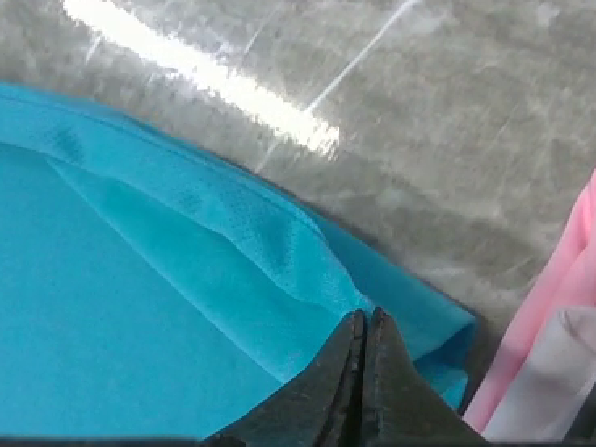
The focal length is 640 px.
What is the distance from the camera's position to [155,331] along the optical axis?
0.778ft

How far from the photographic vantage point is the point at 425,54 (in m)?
0.21

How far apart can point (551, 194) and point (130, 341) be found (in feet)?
0.52

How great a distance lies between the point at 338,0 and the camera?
8.69 inches

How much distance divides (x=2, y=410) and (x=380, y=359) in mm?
198

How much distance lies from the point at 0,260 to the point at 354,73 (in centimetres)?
14.9

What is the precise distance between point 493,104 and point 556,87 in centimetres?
2.1

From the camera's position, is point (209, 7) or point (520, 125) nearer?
point (520, 125)

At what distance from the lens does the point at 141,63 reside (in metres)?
0.24

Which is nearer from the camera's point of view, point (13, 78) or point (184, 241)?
point (184, 241)

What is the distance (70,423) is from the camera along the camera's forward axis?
0.810 ft

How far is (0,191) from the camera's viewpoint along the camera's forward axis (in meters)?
0.25

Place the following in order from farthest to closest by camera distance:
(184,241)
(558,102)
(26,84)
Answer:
(26,84)
(184,241)
(558,102)

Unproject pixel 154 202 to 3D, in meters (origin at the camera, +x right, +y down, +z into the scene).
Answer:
(-0.048, -0.007, 0.226)

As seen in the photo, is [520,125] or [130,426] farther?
[130,426]

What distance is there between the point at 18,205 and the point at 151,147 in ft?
0.23

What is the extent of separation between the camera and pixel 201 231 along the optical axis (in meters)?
0.22

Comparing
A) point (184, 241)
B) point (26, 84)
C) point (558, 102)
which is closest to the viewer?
point (558, 102)

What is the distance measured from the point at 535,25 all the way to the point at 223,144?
4.50 inches

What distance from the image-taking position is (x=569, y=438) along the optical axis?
0.18m

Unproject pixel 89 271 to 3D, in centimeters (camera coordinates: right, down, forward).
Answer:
(-7.5, 1.8, 24.3)

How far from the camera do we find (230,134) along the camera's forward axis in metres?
0.23

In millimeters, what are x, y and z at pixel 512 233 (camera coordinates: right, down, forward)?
(72, 3, 207)
